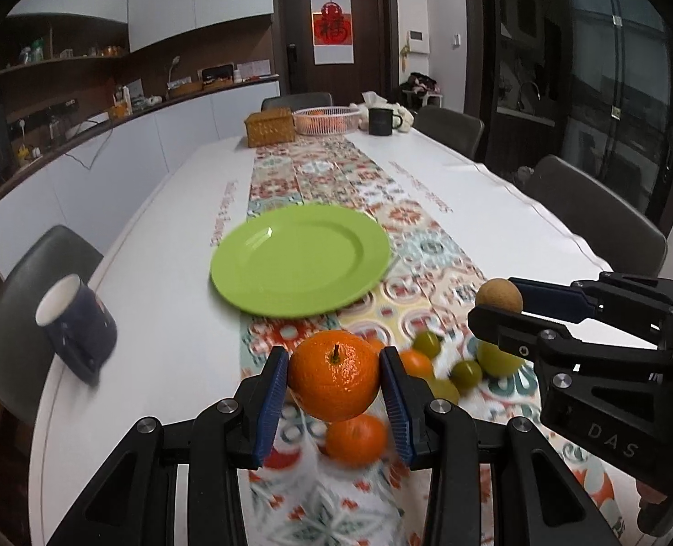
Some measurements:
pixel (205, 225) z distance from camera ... 0.44 metres.
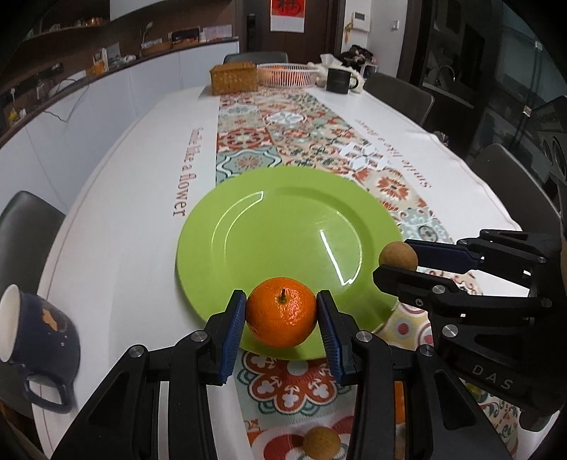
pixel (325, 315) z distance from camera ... 0.10 metres.
